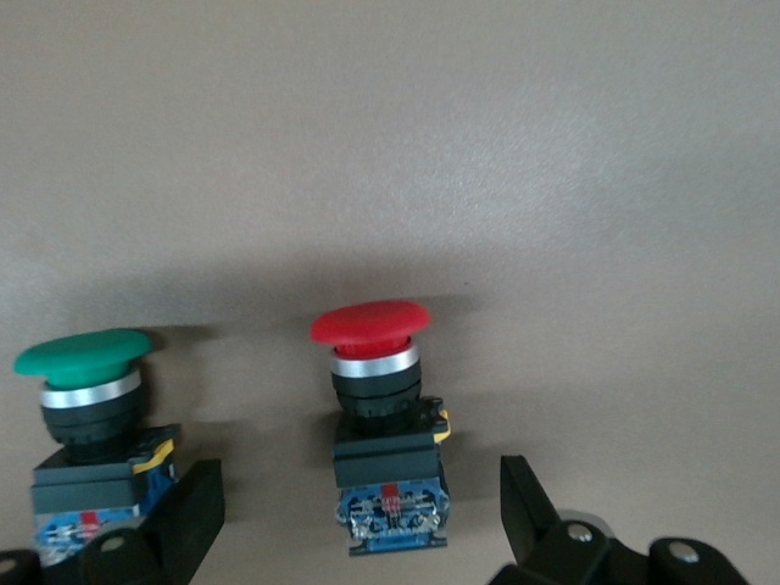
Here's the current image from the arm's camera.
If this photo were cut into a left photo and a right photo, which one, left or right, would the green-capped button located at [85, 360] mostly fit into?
left
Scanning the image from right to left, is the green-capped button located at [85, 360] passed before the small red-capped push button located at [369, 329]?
no
